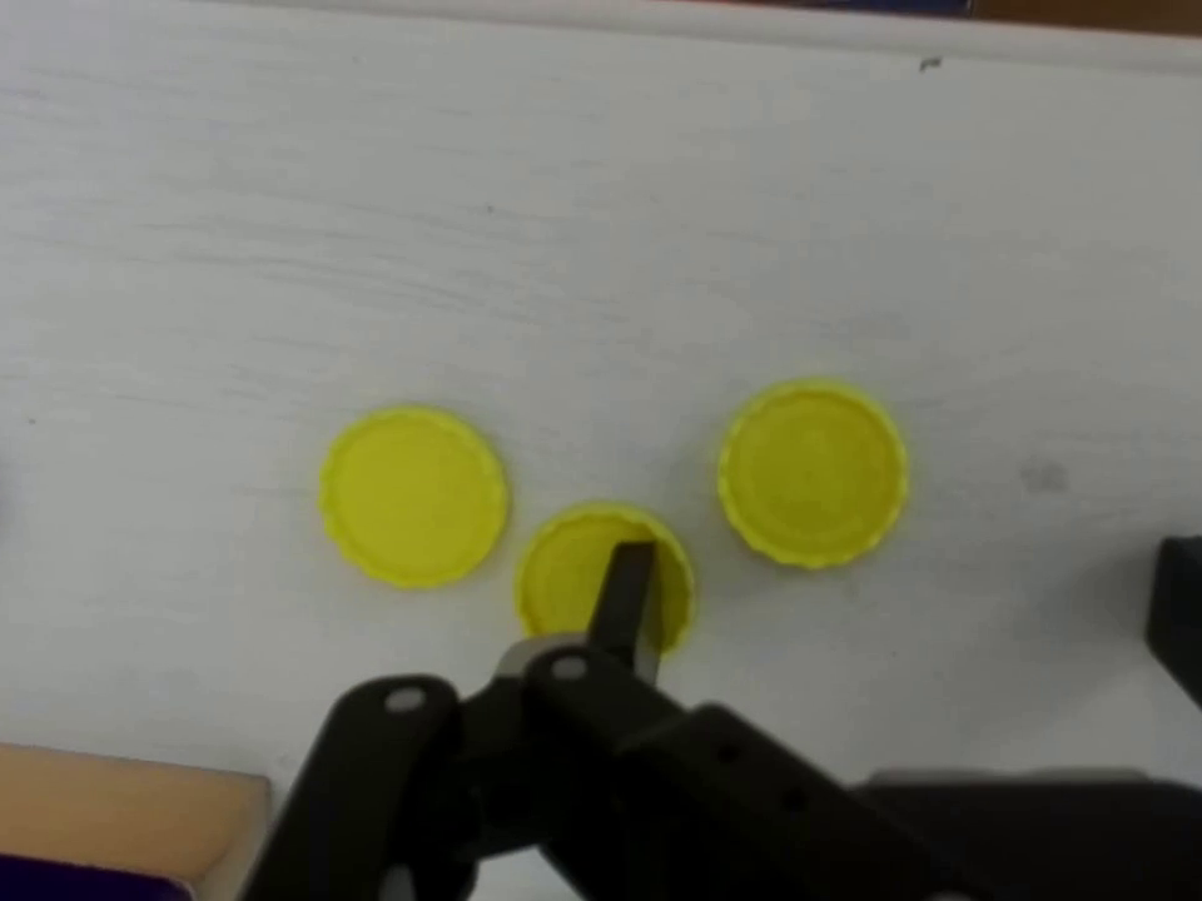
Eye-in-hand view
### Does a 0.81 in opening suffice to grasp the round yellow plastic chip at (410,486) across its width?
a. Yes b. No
b

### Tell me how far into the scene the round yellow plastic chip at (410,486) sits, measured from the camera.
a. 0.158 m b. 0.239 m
a

